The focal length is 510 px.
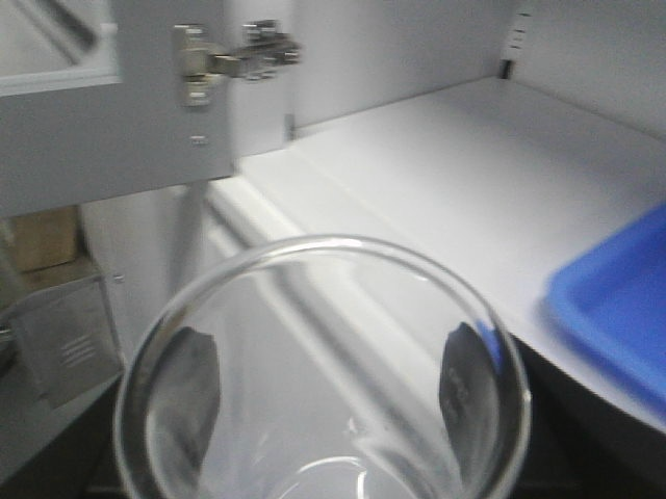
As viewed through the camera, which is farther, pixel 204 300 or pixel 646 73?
pixel 646 73

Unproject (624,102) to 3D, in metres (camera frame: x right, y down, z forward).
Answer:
(0.335, -0.148, 0.595)

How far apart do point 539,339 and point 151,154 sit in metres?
0.308

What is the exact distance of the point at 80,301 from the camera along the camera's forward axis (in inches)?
45.38

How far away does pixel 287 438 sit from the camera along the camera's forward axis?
0.402 feet

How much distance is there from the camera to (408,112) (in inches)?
23.19

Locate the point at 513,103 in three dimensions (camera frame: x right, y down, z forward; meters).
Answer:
(0.218, -0.155, 0.625)

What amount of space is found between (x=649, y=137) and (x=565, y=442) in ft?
1.924

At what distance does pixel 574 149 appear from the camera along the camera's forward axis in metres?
0.537

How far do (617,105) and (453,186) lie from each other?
0.276 m

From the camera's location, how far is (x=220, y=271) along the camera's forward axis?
0.358ft

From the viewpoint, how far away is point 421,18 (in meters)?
0.541

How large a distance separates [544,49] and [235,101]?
43.4 centimetres

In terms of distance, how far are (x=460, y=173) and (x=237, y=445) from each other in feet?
1.368

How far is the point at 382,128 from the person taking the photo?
0.557m

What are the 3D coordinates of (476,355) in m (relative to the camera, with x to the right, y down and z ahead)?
(0.028, 0.024, 0.101)

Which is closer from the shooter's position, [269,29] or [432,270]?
[432,270]

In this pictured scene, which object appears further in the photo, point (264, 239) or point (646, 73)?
point (646, 73)

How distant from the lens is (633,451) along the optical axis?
0.068 metres

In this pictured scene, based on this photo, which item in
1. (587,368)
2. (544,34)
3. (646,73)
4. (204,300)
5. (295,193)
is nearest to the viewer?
(204,300)

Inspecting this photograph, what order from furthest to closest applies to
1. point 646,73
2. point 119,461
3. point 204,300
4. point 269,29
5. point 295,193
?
point 646,73 → point 295,193 → point 269,29 → point 204,300 → point 119,461

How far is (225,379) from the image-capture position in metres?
0.114

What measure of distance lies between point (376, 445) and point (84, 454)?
0.070m
